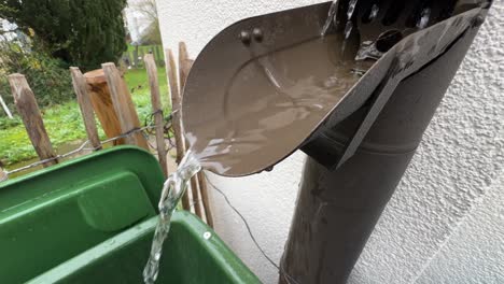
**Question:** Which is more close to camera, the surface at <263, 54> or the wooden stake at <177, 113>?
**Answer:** The nearer one is the surface at <263, 54>.

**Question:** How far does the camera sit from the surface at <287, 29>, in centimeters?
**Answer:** Close to 58.7 cm.

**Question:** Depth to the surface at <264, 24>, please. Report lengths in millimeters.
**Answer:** Roughly 572 mm.

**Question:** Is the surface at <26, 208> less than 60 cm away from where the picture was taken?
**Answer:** no

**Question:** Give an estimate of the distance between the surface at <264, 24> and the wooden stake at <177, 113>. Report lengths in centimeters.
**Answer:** Somewhere around 79.9 cm.

